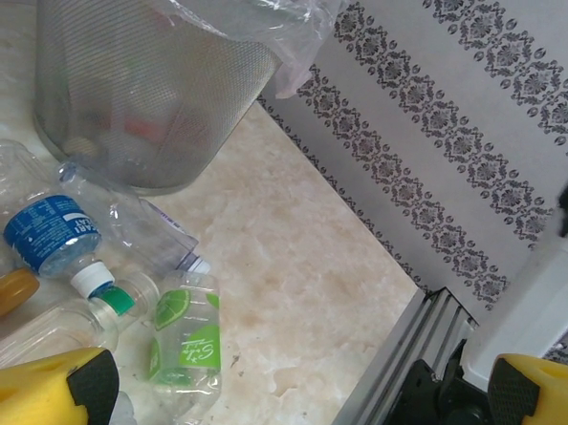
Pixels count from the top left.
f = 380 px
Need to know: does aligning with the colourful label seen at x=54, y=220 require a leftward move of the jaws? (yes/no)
yes
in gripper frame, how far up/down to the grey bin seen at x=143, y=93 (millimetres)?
37 up
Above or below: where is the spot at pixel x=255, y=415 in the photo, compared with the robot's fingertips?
below
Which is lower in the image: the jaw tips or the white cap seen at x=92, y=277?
the jaw tips
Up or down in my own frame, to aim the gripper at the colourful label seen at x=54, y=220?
down
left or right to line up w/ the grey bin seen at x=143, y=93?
left
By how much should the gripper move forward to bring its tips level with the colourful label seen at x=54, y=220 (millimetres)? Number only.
219
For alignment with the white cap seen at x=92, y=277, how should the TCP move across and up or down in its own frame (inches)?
7 to the left, 4 down
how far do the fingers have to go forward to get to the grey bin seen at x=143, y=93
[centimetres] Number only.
29
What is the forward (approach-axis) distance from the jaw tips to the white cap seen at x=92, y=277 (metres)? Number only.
0.21
